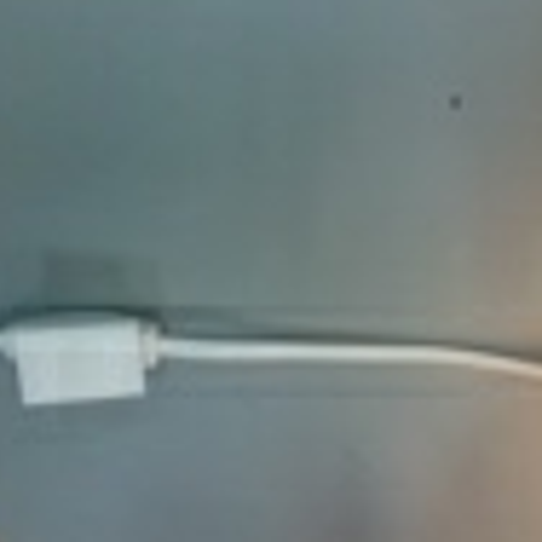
For the spot at pixel (198,516) versus the spot at pixel (77,348), the deeper object is the spot at pixel (198,516).
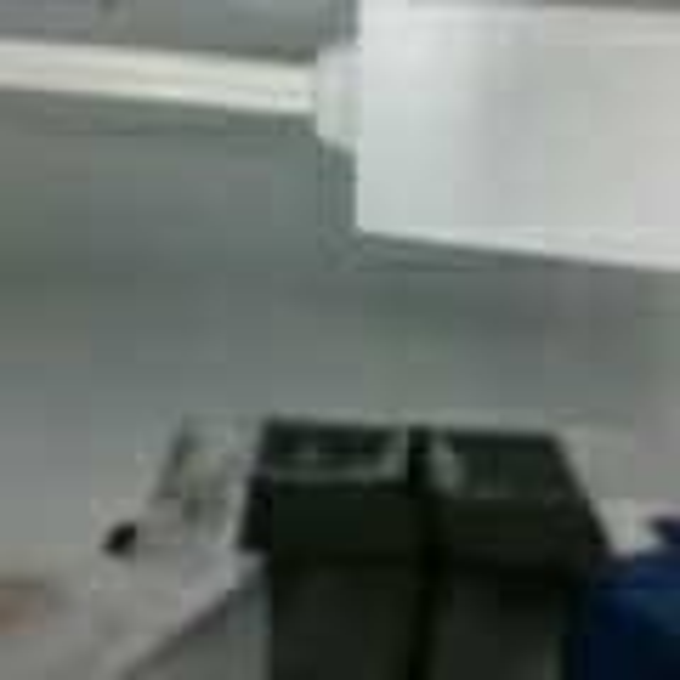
For the spot at pixel (382,59) versus the spot at pixel (490,399), the deeper object is the spot at pixel (490,399).
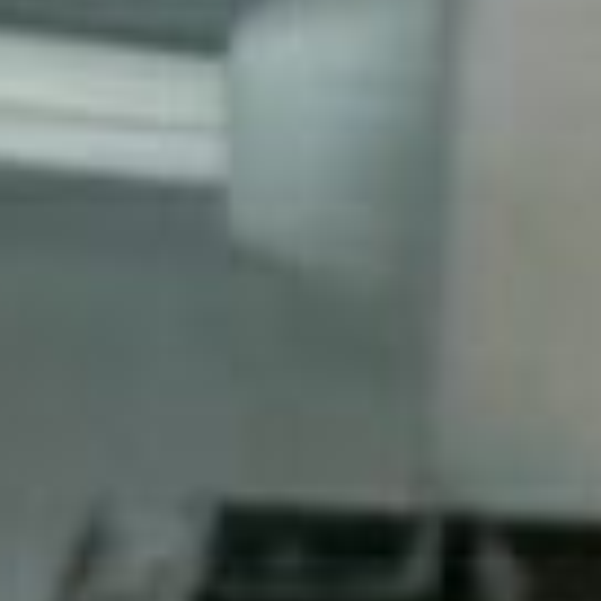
For the spot at pixel (66,419) versus the spot at pixel (313,260), the deeper object is the spot at pixel (66,419).
